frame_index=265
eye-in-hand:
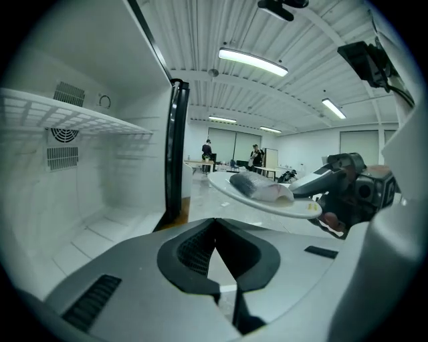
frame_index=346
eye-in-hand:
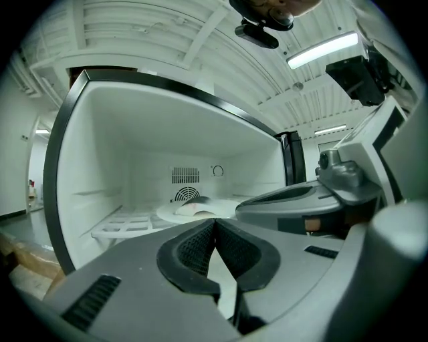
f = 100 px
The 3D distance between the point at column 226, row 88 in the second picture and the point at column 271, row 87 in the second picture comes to 1.29 meters.
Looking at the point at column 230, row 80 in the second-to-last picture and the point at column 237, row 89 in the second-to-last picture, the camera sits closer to the point at column 230, row 80 in the second-to-last picture.
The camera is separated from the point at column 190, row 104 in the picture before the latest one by 4.73 meters.
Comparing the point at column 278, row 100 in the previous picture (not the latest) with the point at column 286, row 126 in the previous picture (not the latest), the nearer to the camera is the point at column 278, row 100 in the previous picture (not the latest).
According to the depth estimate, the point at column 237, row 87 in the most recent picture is 2.25 meters from the camera.
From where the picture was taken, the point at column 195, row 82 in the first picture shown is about 2.96 meters away.
